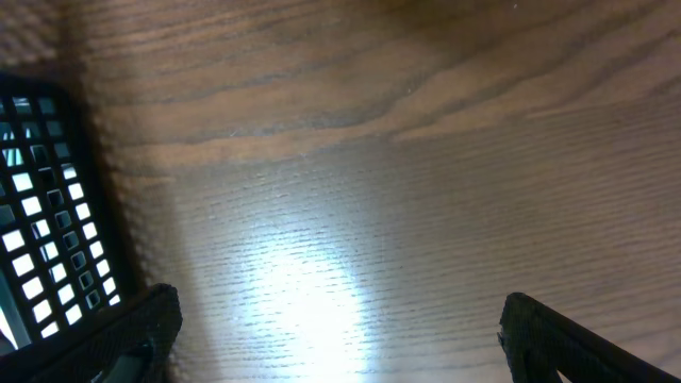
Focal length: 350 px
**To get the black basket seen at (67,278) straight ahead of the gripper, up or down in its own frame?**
down

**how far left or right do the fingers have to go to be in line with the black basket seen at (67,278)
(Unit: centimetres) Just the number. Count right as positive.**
-14.3

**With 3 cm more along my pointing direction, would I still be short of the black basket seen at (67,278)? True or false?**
True

